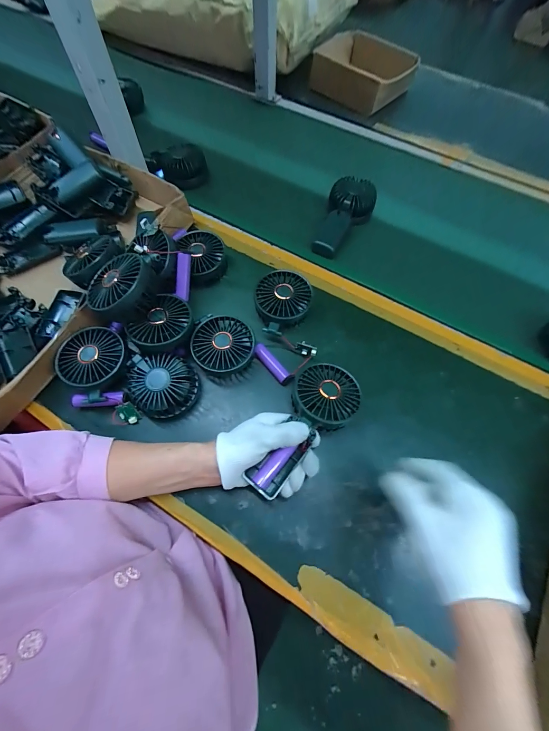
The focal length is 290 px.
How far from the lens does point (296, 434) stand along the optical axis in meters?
0.331

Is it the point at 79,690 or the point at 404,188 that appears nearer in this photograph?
the point at 79,690

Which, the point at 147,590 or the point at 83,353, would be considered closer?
the point at 147,590

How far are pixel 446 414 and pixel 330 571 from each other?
0.835ft

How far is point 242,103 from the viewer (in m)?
0.769

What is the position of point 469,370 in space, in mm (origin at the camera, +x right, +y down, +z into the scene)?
(289, 7, 437)

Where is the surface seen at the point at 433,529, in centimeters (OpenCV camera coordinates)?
(13.4, 13.9, 24.9)

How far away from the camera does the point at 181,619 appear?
256mm

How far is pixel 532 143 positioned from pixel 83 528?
3.987 ft

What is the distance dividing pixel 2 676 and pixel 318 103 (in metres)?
1.018

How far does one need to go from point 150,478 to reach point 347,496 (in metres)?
0.236

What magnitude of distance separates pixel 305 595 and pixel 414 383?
30.0cm

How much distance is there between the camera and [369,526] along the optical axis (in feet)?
1.166

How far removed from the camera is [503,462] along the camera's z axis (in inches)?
15.02

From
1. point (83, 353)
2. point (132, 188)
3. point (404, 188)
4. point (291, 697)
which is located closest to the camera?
point (83, 353)

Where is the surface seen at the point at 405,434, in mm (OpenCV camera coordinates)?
(178, 95, 400)

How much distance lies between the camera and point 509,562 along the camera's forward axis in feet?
0.735

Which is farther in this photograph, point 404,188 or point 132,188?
point 404,188

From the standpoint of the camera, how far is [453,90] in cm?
76.1

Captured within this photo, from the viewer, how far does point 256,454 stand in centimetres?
31.8

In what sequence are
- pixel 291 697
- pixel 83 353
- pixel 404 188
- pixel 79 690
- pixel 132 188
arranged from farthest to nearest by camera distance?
pixel 291 697, pixel 404 188, pixel 132 188, pixel 83 353, pixel 79 690

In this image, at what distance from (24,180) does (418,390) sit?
2.383 ft

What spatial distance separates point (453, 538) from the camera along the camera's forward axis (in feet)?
0.785
